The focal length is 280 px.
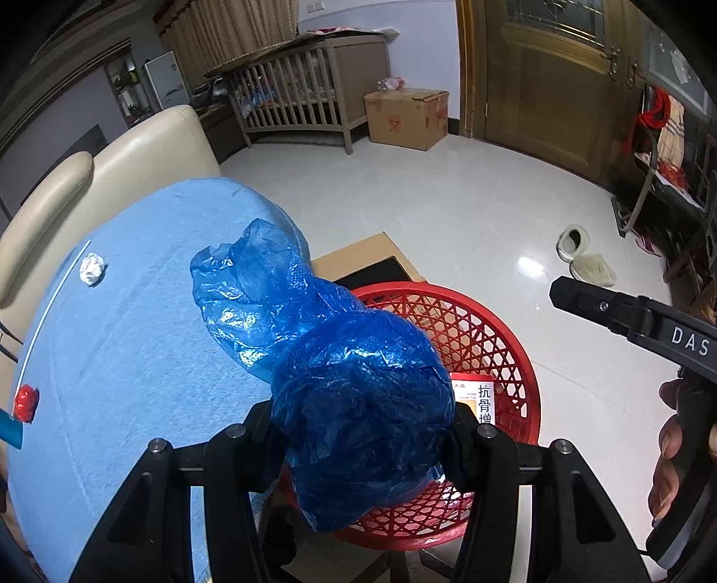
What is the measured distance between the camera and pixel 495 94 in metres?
1.323

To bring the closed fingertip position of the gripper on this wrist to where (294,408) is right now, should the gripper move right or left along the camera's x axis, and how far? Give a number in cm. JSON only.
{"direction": "left", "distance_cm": 1.9}

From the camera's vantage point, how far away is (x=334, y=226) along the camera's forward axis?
1.259 meters

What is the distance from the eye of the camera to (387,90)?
1528mm

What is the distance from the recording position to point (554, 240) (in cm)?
103.2

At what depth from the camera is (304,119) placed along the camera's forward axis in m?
1.664

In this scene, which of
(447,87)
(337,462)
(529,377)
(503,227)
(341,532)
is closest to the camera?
(337,462)

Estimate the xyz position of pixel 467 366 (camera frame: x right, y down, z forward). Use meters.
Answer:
(0.126, 0.068, 0.292)

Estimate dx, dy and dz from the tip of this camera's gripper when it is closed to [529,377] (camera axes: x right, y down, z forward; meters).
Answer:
(0.152, 0.028, 0.073)

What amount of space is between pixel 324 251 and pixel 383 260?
0.734 m

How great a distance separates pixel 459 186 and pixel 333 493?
1.555m

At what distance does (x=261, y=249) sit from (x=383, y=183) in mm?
1471

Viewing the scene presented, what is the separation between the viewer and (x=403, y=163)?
5.060 feet

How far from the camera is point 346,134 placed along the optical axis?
1.600 m

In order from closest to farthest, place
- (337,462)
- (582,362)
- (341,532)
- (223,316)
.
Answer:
(337,462), (223,316), (341,532), (582,362)

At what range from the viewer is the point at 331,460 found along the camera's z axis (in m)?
0.072

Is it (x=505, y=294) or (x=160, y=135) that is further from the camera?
(x=505, y=294)

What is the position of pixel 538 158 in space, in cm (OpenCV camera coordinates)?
(134.4, -110.6, 149.4)

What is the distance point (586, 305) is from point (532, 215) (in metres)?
1.370

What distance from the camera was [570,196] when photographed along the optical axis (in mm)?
1212

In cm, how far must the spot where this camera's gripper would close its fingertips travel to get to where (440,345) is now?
20.4

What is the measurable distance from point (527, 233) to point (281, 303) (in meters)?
1.306

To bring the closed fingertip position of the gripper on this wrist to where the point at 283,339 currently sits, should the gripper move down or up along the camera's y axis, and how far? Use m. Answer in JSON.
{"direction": "up", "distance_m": 0.021}

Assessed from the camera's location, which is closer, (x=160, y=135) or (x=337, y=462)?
(x=337, y=462)

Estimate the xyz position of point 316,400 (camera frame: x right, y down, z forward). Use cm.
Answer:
(-1.2, 2.7, 7.5)

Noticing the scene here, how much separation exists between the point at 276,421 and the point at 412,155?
1881 mm

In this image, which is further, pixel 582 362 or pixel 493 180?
pixel 493 180
